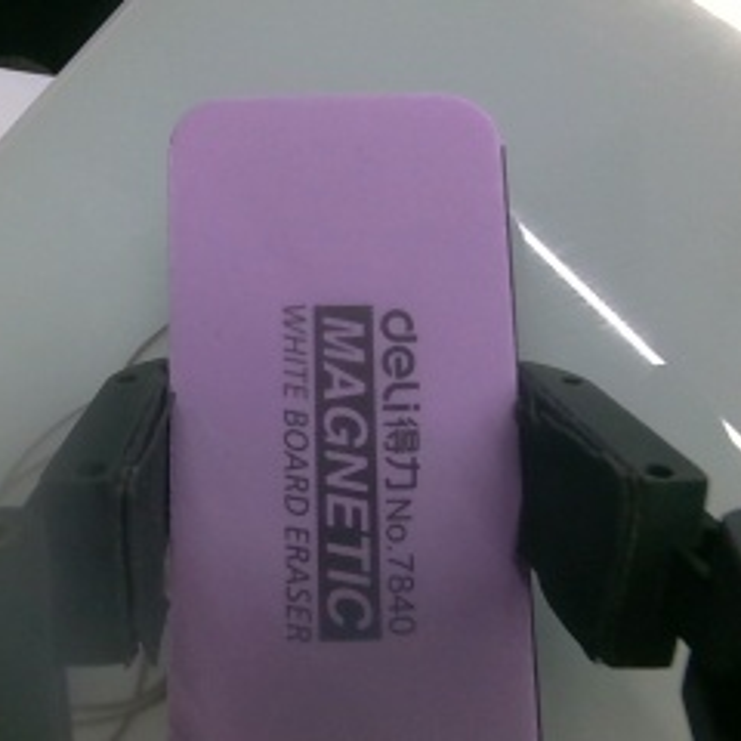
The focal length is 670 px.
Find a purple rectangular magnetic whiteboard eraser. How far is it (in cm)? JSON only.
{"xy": [350, 628], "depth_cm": 7.9}
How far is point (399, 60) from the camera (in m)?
0.147
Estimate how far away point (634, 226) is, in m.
0.132
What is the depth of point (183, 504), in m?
0.081
